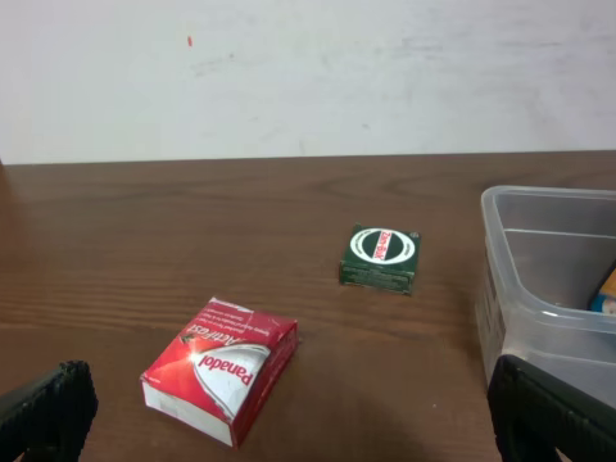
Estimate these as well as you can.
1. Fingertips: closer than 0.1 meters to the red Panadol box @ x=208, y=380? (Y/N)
N
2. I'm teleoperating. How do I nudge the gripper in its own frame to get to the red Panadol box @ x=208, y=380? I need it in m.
0.044 meters to the left, 0.120 meters down and 0.116 meters forward
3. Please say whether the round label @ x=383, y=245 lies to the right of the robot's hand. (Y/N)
Y
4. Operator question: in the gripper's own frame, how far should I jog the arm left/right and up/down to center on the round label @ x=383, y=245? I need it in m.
0.089 meters to the right and 0.101 meters down
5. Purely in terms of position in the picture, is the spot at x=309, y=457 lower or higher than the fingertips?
lower
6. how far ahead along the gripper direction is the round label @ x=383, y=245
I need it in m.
0.256 meters
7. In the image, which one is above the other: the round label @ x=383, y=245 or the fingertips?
the round label @ x=383, y=245
